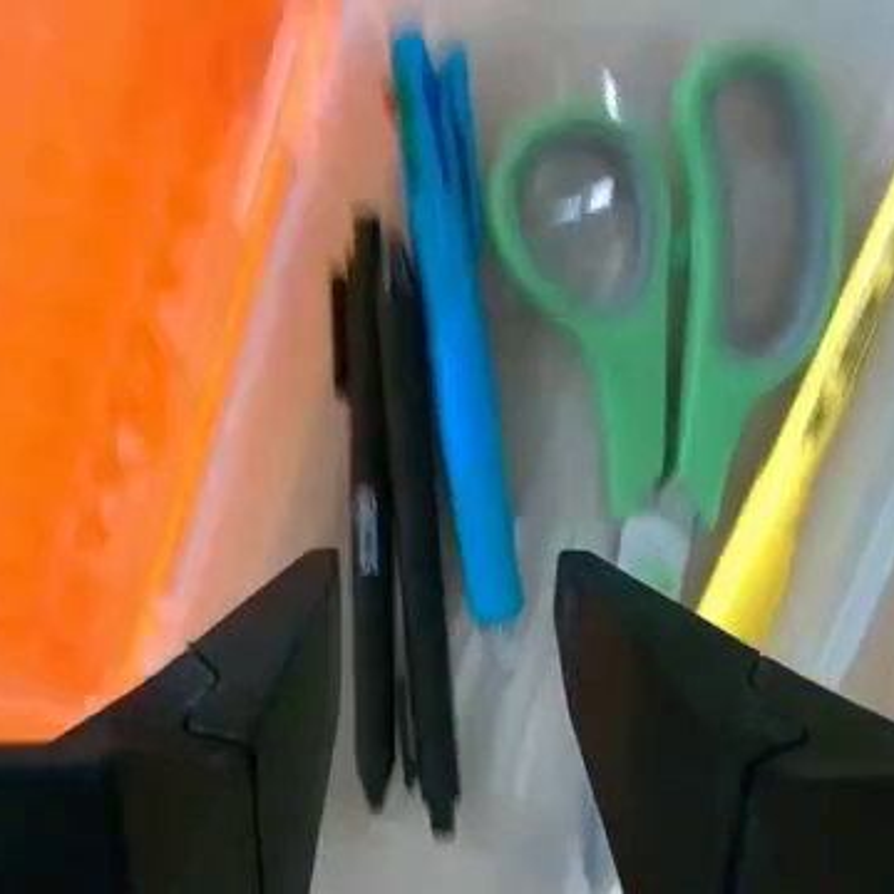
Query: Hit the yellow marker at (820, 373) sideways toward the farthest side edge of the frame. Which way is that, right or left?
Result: Left
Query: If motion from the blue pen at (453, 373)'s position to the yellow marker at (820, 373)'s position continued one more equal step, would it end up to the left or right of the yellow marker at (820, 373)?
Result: Right
